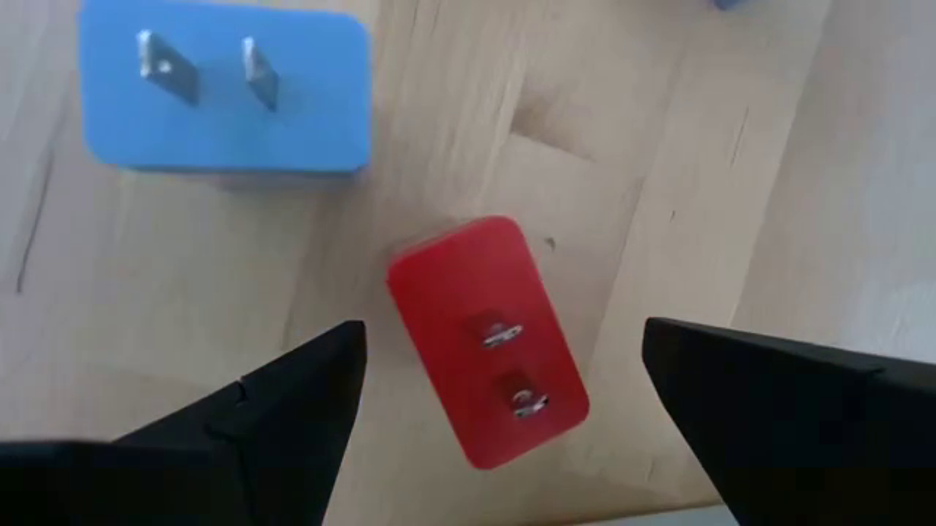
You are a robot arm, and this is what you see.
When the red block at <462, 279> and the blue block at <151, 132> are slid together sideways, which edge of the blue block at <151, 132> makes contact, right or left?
Right.
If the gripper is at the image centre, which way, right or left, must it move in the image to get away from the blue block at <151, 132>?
Right.
